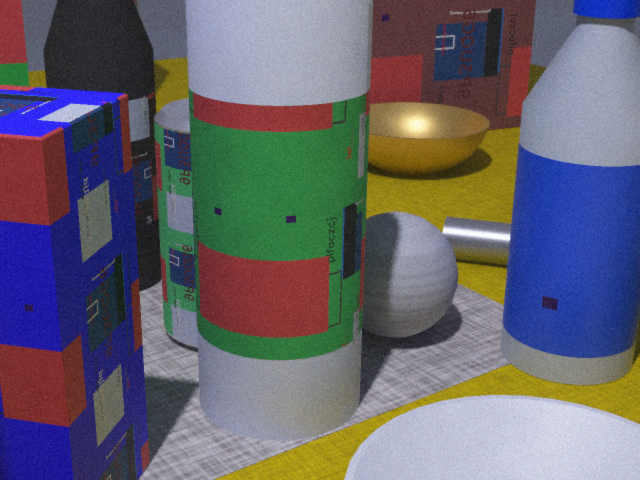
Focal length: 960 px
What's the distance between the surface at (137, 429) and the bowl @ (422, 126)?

525 millimeters

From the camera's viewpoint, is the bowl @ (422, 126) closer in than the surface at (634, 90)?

no

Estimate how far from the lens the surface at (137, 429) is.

388 millimeters

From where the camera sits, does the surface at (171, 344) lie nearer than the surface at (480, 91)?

yes

